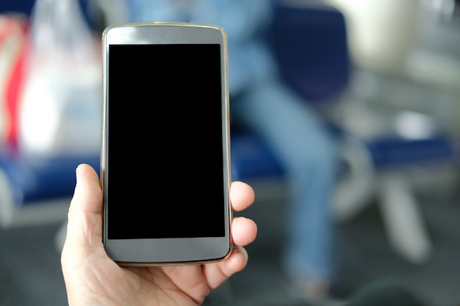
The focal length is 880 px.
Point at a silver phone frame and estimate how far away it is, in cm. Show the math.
Position in the image: (167, 244)
Edges: (162, 22), (169, 264)
Size in the image = √((169 - 162)² + (264 - 22)²) = 242 px
True size ≈ 14.7 cm
Distance from the camera = focal length × true size / size in the image = 880 × 14.7 / 242 = 53.5 cm
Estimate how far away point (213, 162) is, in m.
0.544
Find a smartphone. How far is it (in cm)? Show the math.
Position in the image: (164, 144)
Edges: (162, 23), (167, 263)
Size in the image = √((167 - 162)² + (263 - 23)²) = 240 px
True size ≈ 14.8 cm
Distance from the camera = focal length × true size / size in the image = 880 × 14.8 / 240 = 54.3 cm
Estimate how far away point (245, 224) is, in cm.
51.9
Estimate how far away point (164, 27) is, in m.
0.549
